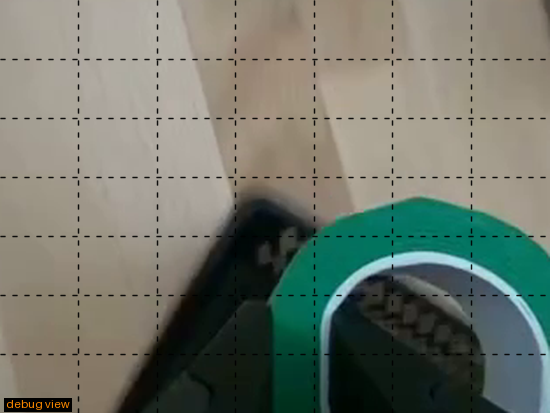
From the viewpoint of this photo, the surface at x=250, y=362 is 0.08 m away.
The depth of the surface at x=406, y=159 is 0.24 m.
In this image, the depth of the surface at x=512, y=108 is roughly 0.26 m.
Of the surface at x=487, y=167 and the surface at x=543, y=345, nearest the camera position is the surface at x=543, y=345.
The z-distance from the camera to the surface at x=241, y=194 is 0.22 m.
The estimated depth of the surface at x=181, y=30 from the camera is 0.22 m.
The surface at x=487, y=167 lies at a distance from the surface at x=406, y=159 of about 0.04 m.
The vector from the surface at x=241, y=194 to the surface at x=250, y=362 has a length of 0.15 m.
